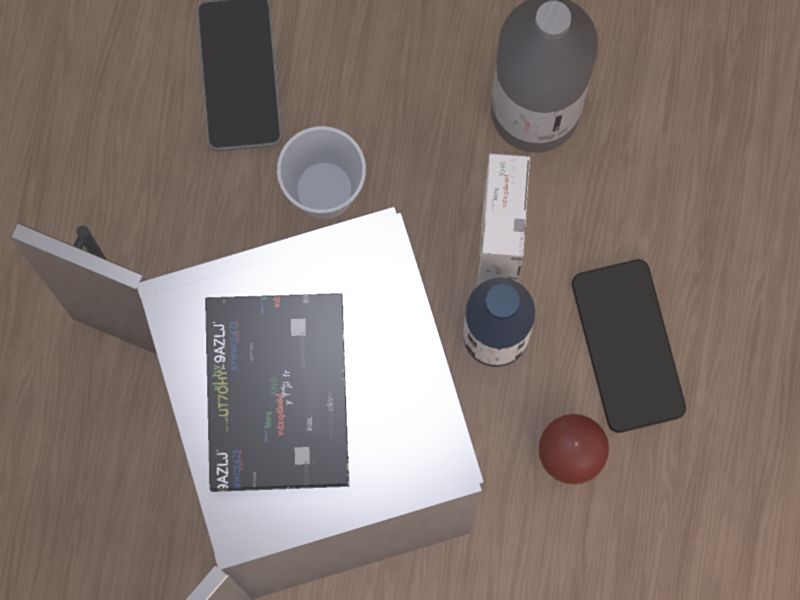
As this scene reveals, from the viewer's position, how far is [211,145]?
2.46 m

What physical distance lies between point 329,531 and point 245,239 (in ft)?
1.68

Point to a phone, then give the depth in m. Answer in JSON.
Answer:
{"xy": [239, 74], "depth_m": 2.474}

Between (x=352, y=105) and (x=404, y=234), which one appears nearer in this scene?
(x=404, y=234)

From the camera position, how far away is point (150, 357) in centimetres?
243.2

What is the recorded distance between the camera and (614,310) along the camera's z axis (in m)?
2.43

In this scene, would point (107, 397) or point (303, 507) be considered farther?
point (107, 397)

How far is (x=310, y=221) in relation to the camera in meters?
2.46

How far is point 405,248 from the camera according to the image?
2.05 metres

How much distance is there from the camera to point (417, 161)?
246.6 centimetres

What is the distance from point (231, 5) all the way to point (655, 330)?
524mm

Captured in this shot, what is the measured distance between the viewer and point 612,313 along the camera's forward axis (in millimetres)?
2430

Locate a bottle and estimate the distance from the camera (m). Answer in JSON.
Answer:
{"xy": [498, 321], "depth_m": 2.276}

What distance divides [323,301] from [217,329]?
8.8 cm

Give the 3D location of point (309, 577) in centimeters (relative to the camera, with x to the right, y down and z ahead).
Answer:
(-8.4, 25.7, 234.1)

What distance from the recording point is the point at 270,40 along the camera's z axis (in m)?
2.48

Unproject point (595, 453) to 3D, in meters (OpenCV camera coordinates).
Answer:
(0.182, 0.143, 2.358)

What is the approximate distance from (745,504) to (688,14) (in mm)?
486
